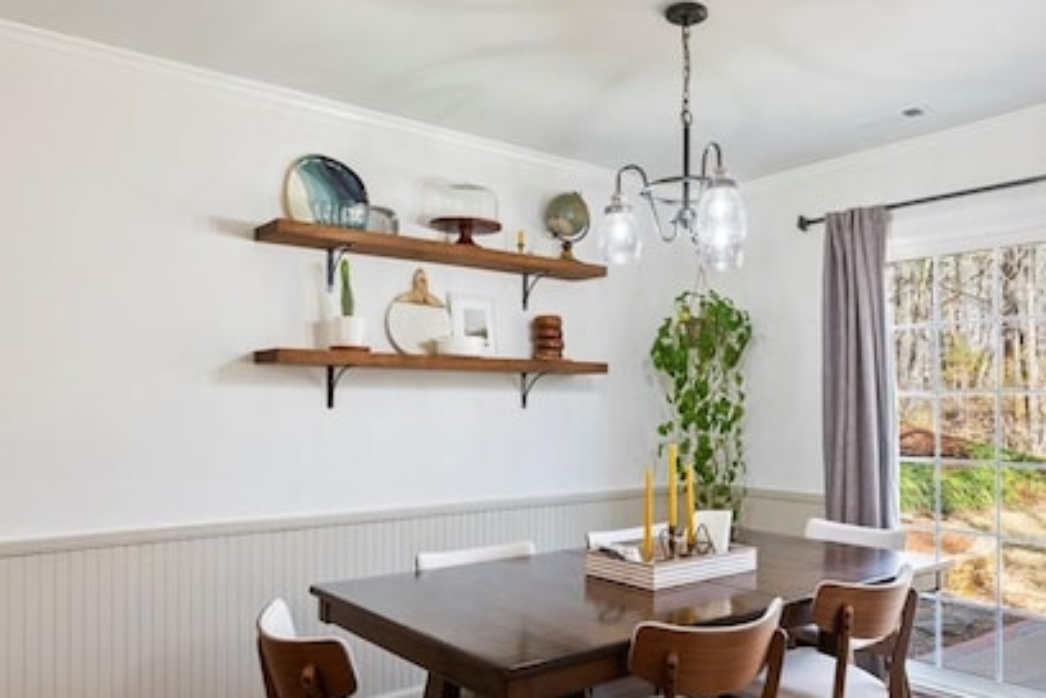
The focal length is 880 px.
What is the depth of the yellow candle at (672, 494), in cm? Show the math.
Endpoints: (673, 442), (673, 534)
Physical size ~ 27.3 cm
Size in the image = 534 - 442 = 92 px
Depth = focal length * physical size / size in the image = 880 * 27.3 / 92 = 261.1 cm
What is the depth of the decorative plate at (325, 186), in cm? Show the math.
Endpoints: (281, 194), (368, 194)
Physical size ~ 33.9 cm
Size in the image = 368 - 281 = 87 px
Depth = focal length * physical size / size in the image = 880 * 33.9 / 87 = 342.9 cm
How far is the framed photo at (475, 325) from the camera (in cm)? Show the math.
Endpoints: (472, 297), (472, 354)
Physical size ~ 25.2 cm
Size in the image = 354 - 297 = 57 px
Depth = focal length * physical size / size in the image = 880 * 25.2 / 57 = 389.1 cm
